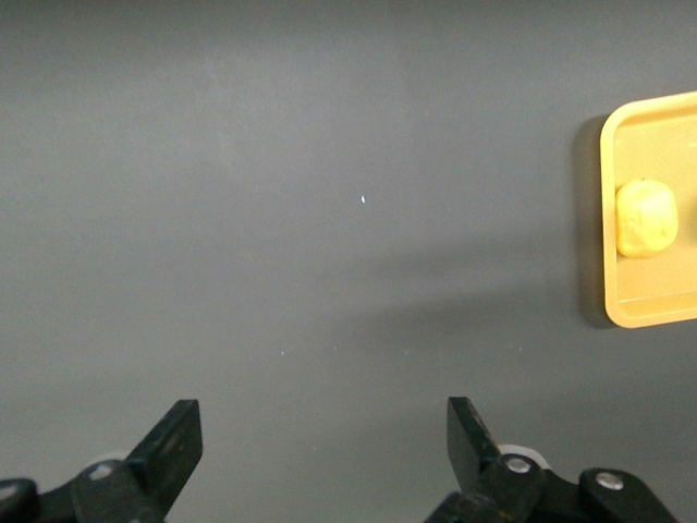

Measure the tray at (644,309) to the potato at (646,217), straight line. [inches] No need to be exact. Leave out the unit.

5

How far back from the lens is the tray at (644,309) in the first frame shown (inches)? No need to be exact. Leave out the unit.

20

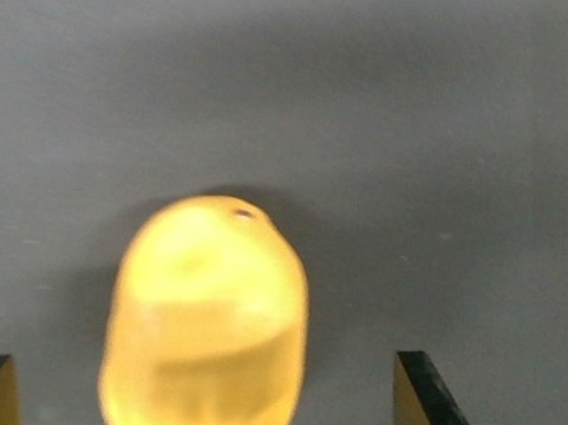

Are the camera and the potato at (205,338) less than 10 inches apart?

yes

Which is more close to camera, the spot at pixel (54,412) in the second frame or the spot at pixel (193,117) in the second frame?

spot at pixel (193,117) in the second frame

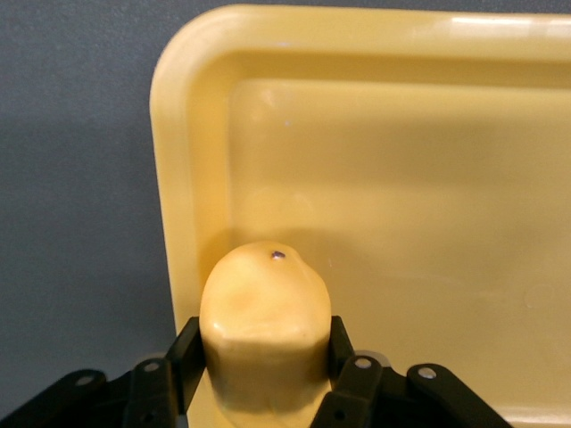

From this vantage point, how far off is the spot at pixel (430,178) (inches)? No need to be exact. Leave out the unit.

7

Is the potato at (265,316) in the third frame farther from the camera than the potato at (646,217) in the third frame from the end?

no

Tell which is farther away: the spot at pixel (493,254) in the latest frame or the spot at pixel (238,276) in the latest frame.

spot at pixel (493,254) in the latest frame

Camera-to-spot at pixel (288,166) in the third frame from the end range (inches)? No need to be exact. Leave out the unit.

20

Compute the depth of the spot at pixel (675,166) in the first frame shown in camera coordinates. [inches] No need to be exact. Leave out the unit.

20

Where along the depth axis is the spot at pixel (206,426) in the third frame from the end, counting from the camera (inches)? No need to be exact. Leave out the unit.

22

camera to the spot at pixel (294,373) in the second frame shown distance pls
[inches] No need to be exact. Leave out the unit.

8

